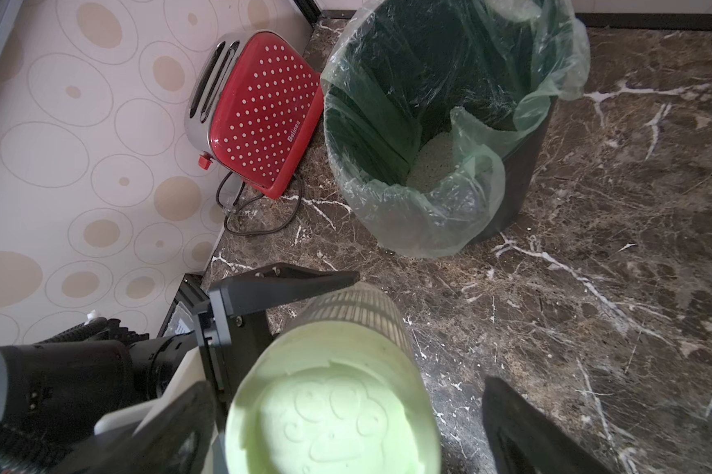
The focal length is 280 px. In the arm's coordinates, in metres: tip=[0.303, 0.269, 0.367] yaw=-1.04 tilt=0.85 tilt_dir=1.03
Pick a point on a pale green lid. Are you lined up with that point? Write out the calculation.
Pale green lid: pixel (329, 414)
Spot straight below the gripper: (349, 394)
Offset right in the image ≈ -0.004 m
Offset up in the image ≈ -0.006 m
Image right, in the arm's axes = (cos(yaw), sin(yaw)) = (cos(-1.04), sin(-1.04)) = (0.506, -0.862)
Image up, in the arm's axes = (-sin(yaw), cos(yaw)) = (0.862, 0.506)
Move = offset right × image right + offset up × image up = -0.004 × (0.506, -0.862) + (-0.006) × (0.862, 0.506) = (-0.007, 0.000) m
Goal = tip + move = (0.303, 0.269) + (-0.007, 0.000) = (0.296, 0.269) m
Length of the move = √((-0.007)² + 0.000²) = 0.007 m
Lined up (within 0.02 m)? 0.007 < 0.02, so yes
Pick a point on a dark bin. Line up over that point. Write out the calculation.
Dark bin: pixel (423, 232)
Spot straight below the gripper: (349, 394)
Offset right in the image ≈ 0.002 m
Offset up in the image ≈ 0.083 m
Image right, in the arm's axes = (cos(yaw), sin(yaw)) = (cos(-1.04), sin(-1.04)) = (0.506, -0.862)
Image up, in the arm's axes = (-sin(yaw), cos(yaw)) = (0.862, 0.506)
Move = offset right × image right + offset up × image up = 0.002 × (0.506, -0.862) + 0.083 × (0.862, 0.506) = (0.073, 0.040) m
Goal = tip + move = (0.303, 0.269) + (0.073, 0.040) = (0.376, 0.309) m
Length of the move = √(0.073² + 0.040²) = 0.083 m
Lined up before moving (within 0.02 m)? 0.083 ≥ 0.02, so no
